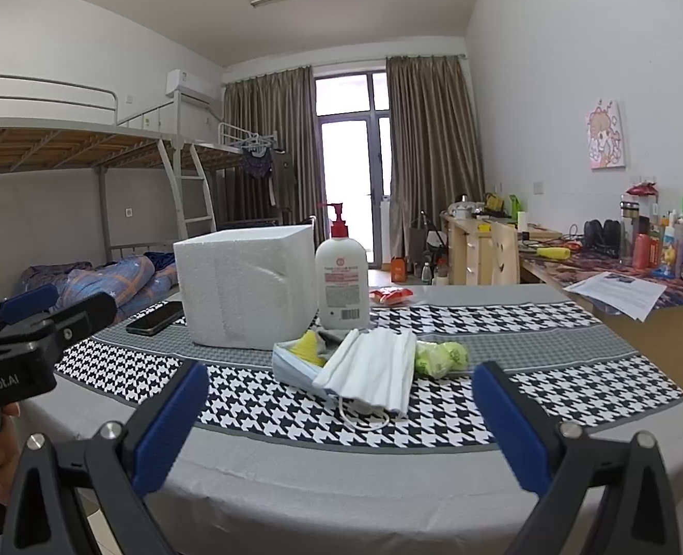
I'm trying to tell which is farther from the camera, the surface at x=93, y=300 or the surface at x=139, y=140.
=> surface at x=139, y=140
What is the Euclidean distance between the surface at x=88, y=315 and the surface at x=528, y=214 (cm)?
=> 260
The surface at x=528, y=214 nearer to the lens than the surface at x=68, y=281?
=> no
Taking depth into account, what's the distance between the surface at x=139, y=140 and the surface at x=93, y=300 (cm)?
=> 220
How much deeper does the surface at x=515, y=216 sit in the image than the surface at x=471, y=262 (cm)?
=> 38
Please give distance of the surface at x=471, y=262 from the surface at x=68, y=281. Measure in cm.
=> 235
